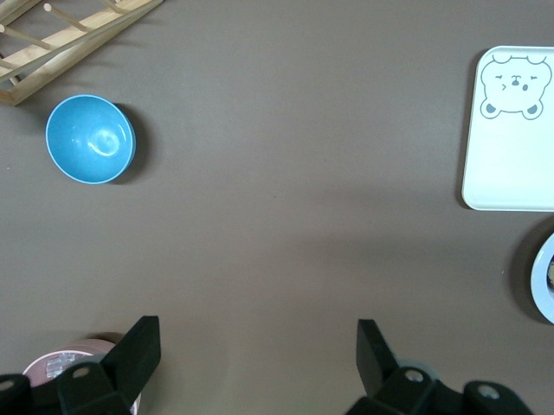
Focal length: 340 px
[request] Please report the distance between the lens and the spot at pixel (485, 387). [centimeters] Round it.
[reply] 10 centimeters
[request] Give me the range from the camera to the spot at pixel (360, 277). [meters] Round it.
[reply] 0.61 meters
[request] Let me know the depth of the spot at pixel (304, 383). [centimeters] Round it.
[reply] 64 centimeters
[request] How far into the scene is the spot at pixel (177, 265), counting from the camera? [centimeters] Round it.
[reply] 60 centimeters
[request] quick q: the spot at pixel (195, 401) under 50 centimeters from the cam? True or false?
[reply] false
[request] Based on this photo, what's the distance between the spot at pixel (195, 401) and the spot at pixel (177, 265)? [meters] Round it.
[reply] 0.28 meters
